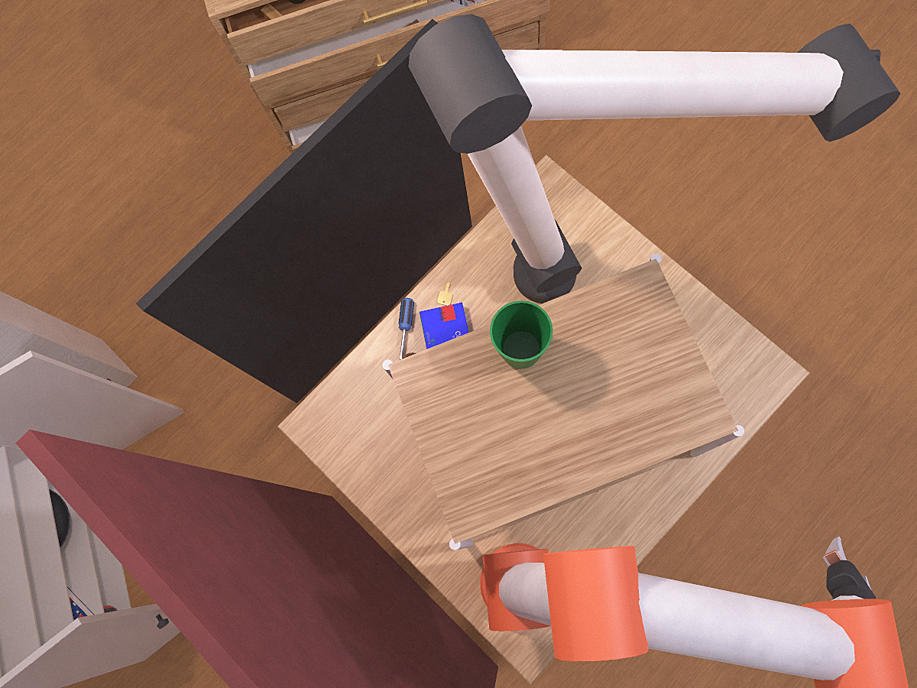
camera depth of the key at 445,296 (m): 1.48
depth of the screwdriver at 405,319 (m): 1.46
closer: the box at 443,324 or the cup at 521,333: cup
farther from lens, the spot at 748,118 or the spot at 812,604: spot at 748,118
lens-to-spot at 711,510 distance (m): 2.18
